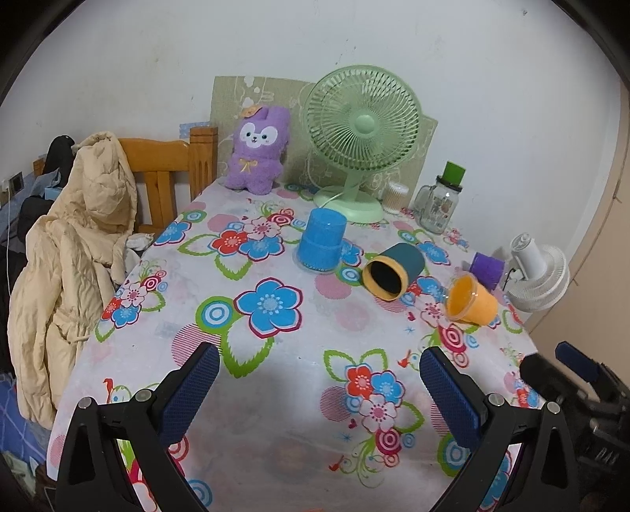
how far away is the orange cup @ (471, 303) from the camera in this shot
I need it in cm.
About 29.2 centimetres.
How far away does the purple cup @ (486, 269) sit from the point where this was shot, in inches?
About 16.0 inches.
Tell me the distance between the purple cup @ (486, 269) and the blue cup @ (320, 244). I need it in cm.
About 34.9 centimetres.
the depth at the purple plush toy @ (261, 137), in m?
About 0.476 metres.
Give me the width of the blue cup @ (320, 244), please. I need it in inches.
About 2.3 inches.
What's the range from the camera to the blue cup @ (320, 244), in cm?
About 33.3 centimetres.
